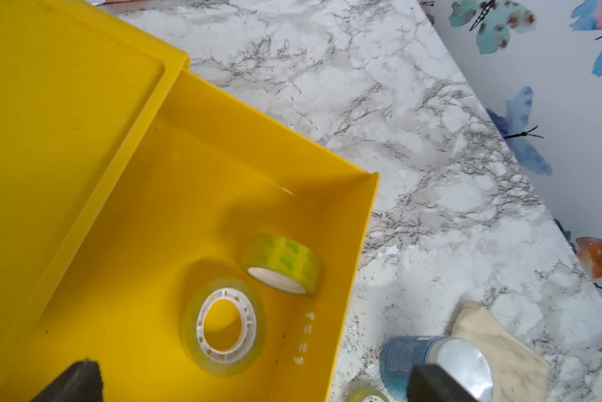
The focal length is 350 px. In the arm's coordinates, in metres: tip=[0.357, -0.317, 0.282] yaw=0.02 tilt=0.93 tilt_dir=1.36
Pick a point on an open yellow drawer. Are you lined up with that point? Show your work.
Open yellow drawer: pixel (353, 251)
Spot straight below the gripper: (201, 366)
Offset right in the image ≈ 0.071 m
Offset up in the image ≈ 0.051 m
Image right, in the arm's axes = (cos(yaw), sin(yaw)) = (cos(0.02), sin(0.02)) = (1.000, 0.020)
Image up, in the arm's axes = (-sin(yaw), cos(yaw)) = (-0.020, 1.000)
Move = offset right · image right + offset up · image up = 0.071 · (1.000, 0.020) + 0.051 · (-0.020, 1.000) = (0.070, 0.052) m
New position = tip + move = (0.357, -0.317) + (0.070, 0.052) = (0.427, -0.265) m
Distance to move = √(0.070² + 0.052²) = 0.087 m
Lined up (within 0.02 m)? 0.087 ≥ 0.02, so no
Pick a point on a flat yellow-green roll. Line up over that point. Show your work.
Flat yellow-green roll: pixel (223, 325)
Spot straight below the gripper: (201, 366)
Offset right in the image ≈ 0.013 m
Offset up in the image ≈ 0.020 m
Image right, in the arm's axes = (cos(yaw), sin(yaw)) = (cos(0.02), sin(0.02)) = (1.000, 0.020)
Image up, in the arm's axes = (-sin(yaw), cos(yaw)) = (-0.020, 1.000)
Move = offset right · image right + offset up · image up = 0.013 · (1.000, 0.020) + 0.020 · (-0.020, 1.000) = (0.013, 0.020) m
New position = tip + move = (0.357, -0.317) + (0.013, 0.020) = (0.370, -0.297) m
Distance to move = √(0.013² + 0.020²) = 0.024 m
Already lined up (within 0.02 m)? 0.024 ≥ 0.02, so no
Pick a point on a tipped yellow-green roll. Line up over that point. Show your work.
Tipped yellow-green roll: pixel (281, 263)
Spot straight below the gripper: (201, 366)
Offset right in the image ≈ 0.037 m
Offset up in the image ≈ 0.046 m
Image right, in the arm's axes = (cos(yaw), sin(yaw)) = (cos(0.02), sin(0.02)) = (1.000, 0.020)
Image up, in the arm's axes = (-sin(yaw), cos(yaw)) = (-0.020, 1.000)
Move = offset right · image right + offset up · image up = 0.037 · (1.000, 0.020) + 0.046 · (-0.020, 1.000) = (0.036, 0.047) m
New position = tip + move = (0.357, -0.317) + (0.036, 0.047) = (0.393, -0.270) m
Distance to move = √(0.036² + 0.047²) = 0.059 m
Already lined up (within 0.02 m)? 0.059 ≥ 0.02, so no
